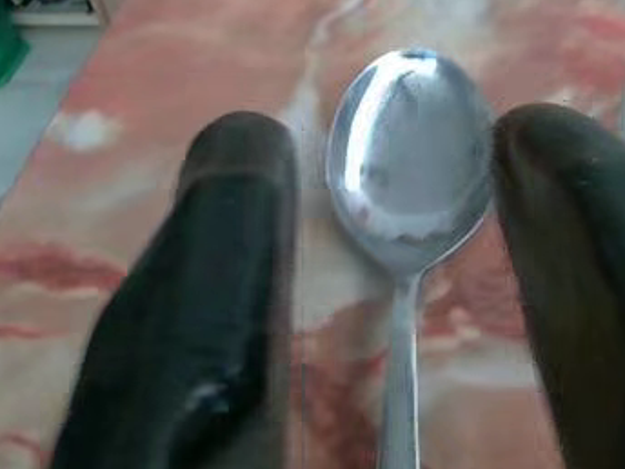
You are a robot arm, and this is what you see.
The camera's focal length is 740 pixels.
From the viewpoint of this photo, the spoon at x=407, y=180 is 6.5 inches away.
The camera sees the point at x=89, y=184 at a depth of 7.6 inches.
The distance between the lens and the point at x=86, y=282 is 6.8 inches.
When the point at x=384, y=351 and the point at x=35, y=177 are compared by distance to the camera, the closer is the point at x=384, y=351.
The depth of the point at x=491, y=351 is 5.8 inches.
